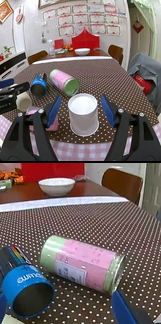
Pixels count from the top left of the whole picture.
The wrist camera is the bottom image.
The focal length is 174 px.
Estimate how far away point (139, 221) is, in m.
0.508
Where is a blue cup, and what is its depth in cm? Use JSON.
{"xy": [25, 282], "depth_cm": 21.7}
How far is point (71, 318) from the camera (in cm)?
24.1
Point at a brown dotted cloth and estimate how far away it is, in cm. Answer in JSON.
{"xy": [85, 226], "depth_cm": 48.6}
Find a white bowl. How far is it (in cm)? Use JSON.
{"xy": [56, 186], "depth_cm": 71.9}
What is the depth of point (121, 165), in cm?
129.0
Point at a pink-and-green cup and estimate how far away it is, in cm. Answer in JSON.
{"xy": [82, 264], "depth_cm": 25.8}
